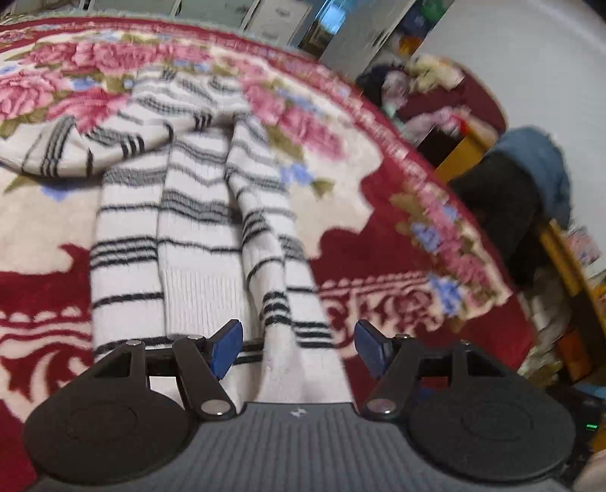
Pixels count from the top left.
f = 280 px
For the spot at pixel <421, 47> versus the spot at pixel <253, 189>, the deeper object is the spot at pixel <421, 47>.
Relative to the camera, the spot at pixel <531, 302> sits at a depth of 1.048 meters.
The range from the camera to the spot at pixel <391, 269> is 0.373 meters.
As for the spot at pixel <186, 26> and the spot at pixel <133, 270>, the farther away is the spot at pixel <186, 26>.
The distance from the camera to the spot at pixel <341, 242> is 0.356 meters.
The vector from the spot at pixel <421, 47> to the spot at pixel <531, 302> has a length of 2.317 meters.
